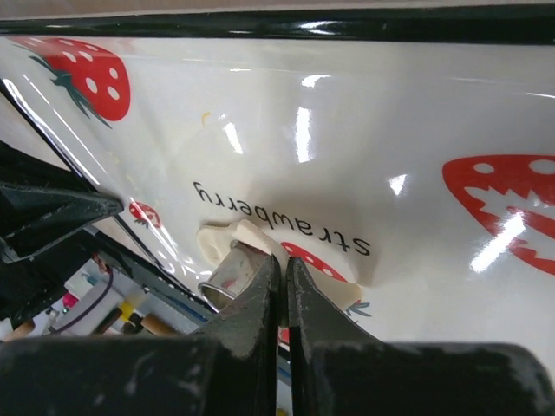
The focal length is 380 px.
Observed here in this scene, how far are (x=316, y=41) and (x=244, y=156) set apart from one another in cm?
7.0

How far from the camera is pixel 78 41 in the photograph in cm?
16.8

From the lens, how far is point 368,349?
0.109ft

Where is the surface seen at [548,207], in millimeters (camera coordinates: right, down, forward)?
(74, 0, 97)

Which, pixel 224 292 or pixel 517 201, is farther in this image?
pixel 224 292

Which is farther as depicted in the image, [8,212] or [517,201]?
[8,212]

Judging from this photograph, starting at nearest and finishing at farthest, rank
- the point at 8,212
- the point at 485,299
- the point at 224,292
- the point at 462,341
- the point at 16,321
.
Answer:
1. the point at 485,299
2. the point at 462,341
3. the point at 224,292
4. the point at 8,212
5. the point at 16,321

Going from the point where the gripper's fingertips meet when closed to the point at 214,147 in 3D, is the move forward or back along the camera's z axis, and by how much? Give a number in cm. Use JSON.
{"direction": "forward", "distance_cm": 2.4}

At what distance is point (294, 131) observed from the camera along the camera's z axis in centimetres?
13.4

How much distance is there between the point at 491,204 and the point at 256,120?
0.279 feet

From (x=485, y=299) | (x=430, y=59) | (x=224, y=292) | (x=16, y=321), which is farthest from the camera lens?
(x=16, y=321)

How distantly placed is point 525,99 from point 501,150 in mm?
15

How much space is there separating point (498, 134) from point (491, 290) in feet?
0.23

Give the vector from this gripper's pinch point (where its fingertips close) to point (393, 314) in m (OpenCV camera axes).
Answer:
(0.058, 0.035, 0.045)

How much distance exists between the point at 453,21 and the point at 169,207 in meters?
0.22

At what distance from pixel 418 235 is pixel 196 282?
28.5cm

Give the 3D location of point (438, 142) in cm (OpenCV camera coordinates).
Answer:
(4.5, -1.8, 10.3)

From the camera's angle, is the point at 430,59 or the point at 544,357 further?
the point at 544,357

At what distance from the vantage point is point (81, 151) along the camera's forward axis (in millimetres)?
269

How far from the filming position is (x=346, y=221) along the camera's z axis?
6.12 inches

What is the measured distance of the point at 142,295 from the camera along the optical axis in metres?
0.71

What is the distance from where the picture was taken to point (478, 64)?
83 mm

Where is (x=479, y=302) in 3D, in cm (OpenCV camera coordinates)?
(8.0, 3.8, 14.4)

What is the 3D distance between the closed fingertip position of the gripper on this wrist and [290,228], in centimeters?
4.0

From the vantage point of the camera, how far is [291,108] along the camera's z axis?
0.13m

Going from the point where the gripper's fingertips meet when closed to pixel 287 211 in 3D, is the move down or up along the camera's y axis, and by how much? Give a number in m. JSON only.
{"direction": "up", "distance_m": 0.020}

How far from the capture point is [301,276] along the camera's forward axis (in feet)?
0.38
